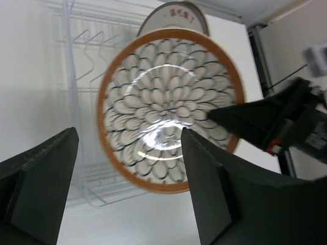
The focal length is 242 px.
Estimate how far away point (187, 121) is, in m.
0.33
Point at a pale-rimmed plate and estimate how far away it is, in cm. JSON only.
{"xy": [176, 14], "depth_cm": 50.4}
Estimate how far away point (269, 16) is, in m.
1.00
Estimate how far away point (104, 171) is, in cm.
48.2
